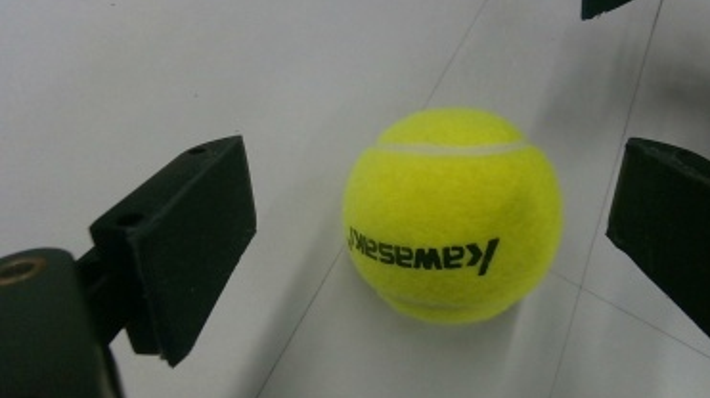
Before I do anything, I need to know how wide the tennis ball is. (in millimetres)
about 59 mm
the depth at the tennis ball (millimetres)?
about 101 mm
